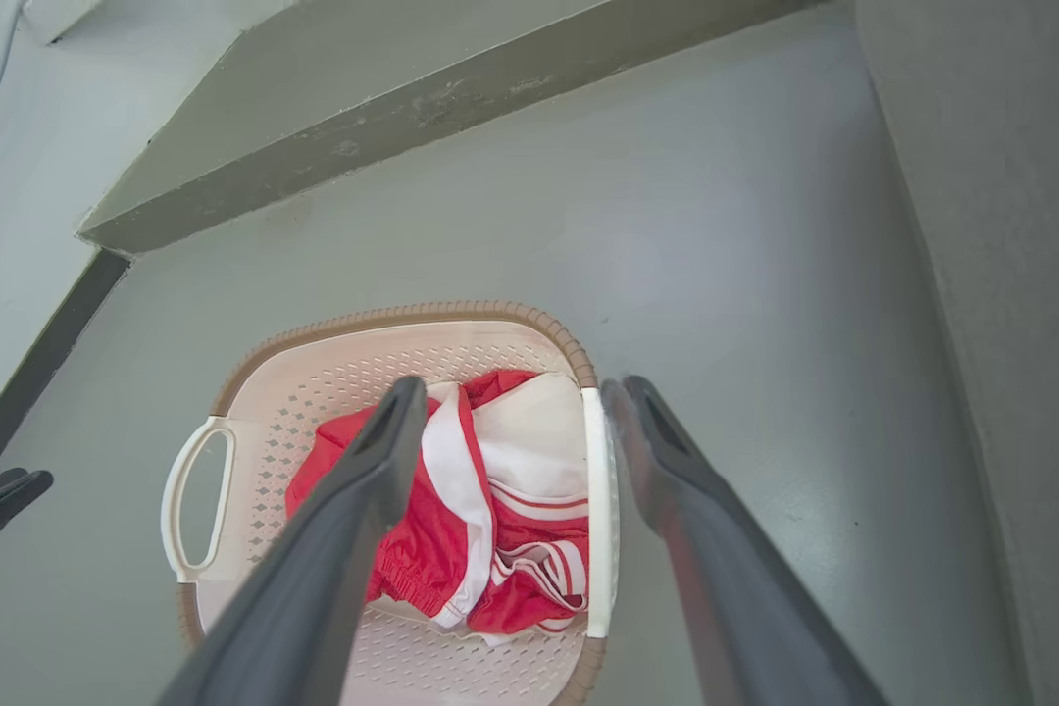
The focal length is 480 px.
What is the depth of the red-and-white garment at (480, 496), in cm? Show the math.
Physical span ≈ 17.9 cm
Opposite edges: (475, 632), (485, 374)
Span in the image = √((485 - 475)² + (632 - 374)²) = 258 px
Distance = focal length · physical span / span in the image = 480 · 17.9 / 258 = 33.3 cm
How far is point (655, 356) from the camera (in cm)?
36.5
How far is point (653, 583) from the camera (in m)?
0.312
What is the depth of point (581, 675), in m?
0.199
